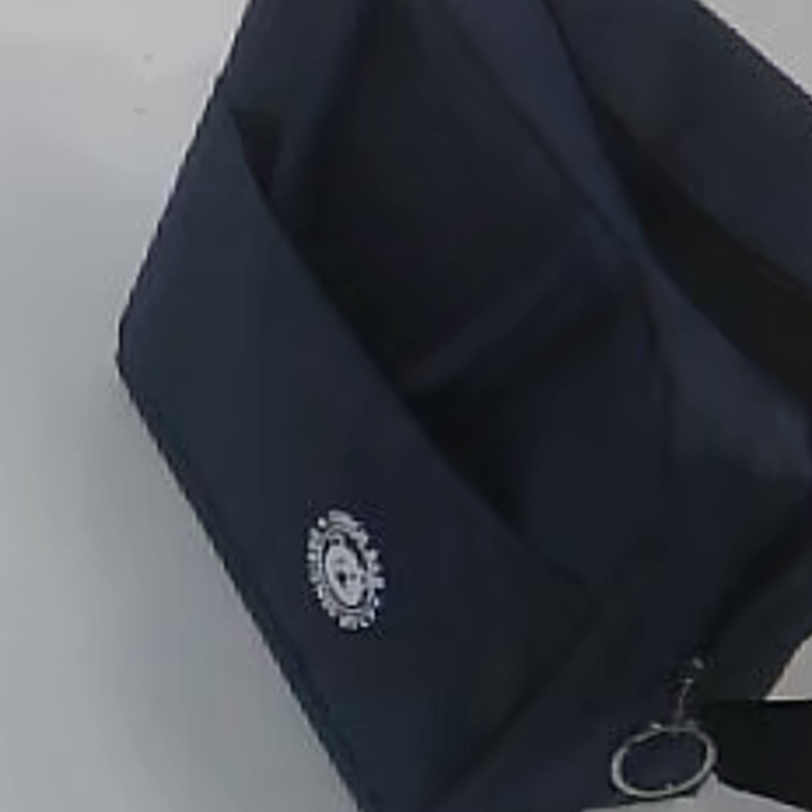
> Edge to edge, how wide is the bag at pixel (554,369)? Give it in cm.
21.9 cm
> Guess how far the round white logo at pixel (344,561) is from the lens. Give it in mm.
486 mm
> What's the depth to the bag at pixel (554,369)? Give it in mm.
409 mm
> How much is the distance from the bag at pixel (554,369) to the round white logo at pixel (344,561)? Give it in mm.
101 mm
